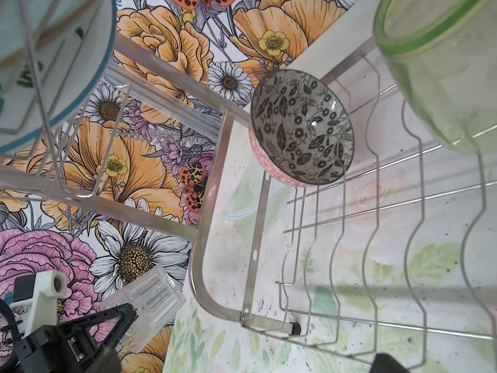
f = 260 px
the patterned bowl at pixel 300,120 forward separation from the jaw tips along the tool axis ... 25 centimetres
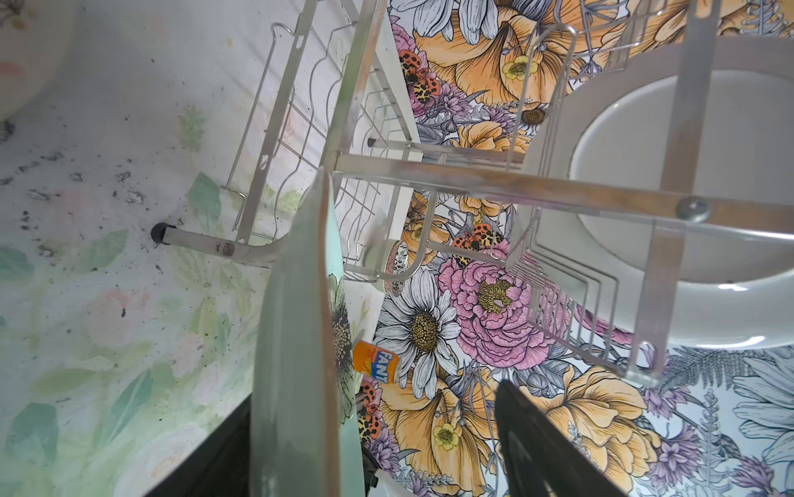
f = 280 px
the rack at pixel 390,164 forward separation from the jaw tips along the tool axis ... 10 centimetres
